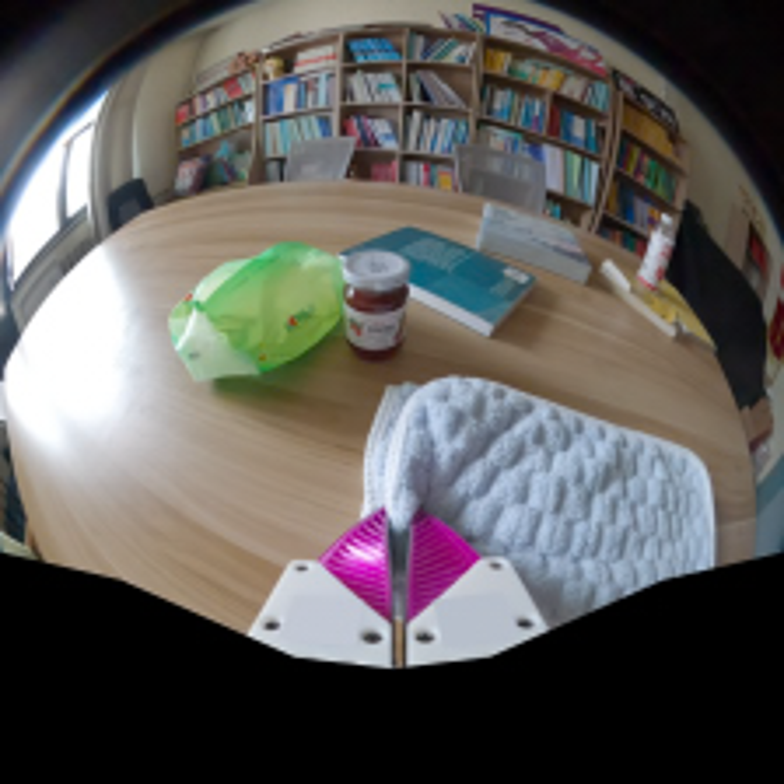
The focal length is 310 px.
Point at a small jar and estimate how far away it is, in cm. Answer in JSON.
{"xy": [376, 281], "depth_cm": 23.1}
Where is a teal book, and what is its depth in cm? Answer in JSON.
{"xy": [470, 288], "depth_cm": 35.6}
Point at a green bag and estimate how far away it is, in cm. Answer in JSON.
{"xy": [250, 316], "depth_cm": 25.2}
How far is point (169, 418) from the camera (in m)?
0.24
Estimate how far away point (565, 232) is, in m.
0.51
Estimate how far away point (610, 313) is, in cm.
39.8
